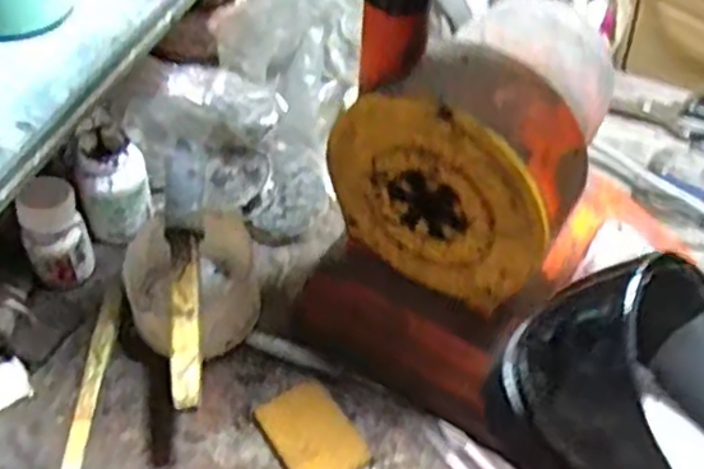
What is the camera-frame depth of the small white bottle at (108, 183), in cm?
57.0
